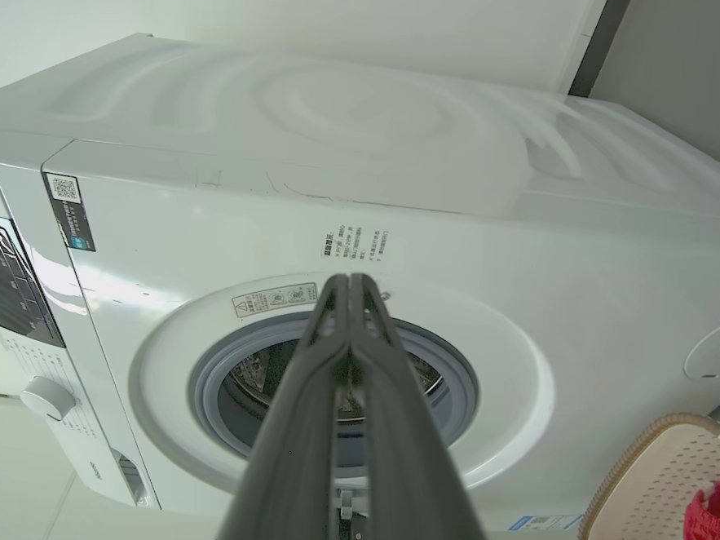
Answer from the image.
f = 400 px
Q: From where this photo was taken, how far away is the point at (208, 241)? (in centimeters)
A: roughly 30.6 centimeters
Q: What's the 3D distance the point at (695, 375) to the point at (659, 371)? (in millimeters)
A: roughly 47 millimeters
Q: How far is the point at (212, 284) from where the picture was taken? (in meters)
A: roughly 0.333 meters
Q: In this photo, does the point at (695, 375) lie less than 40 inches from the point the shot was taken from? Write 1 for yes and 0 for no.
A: 1
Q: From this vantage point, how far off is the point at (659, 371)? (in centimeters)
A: roughly 42.9 centimeters
